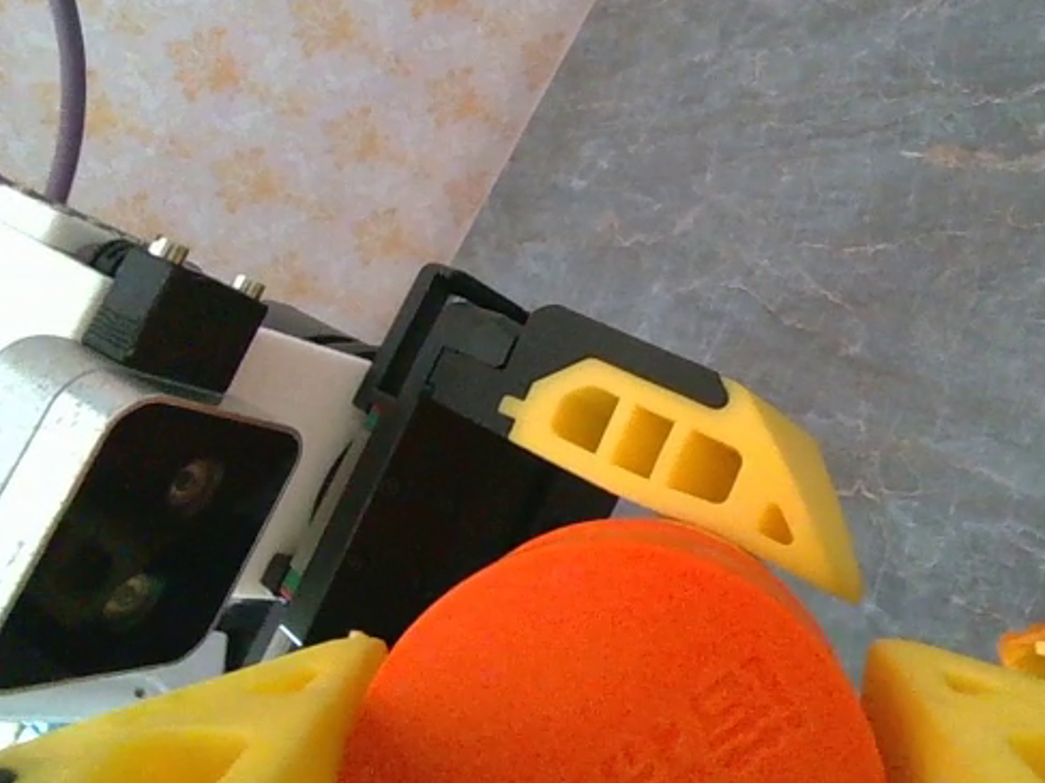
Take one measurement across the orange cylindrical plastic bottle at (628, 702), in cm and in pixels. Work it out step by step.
Real size ~ 4.4 cm
Opposite edges: (365, 702), (857, 702)
Apparent size = 857 - 365 = 492 px
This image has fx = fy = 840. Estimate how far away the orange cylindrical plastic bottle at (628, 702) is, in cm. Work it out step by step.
Depth = focal length * real size / apparent size = 840 * 4.4 / 492 = 7.5 cm
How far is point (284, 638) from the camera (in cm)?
16.3
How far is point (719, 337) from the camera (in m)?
0.471
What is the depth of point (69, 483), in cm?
10.1
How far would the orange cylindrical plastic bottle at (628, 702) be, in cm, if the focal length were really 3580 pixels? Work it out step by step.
Depth = focal length * real size / apparent size = 3580 * 4.4 / 492 = 32.0 cm
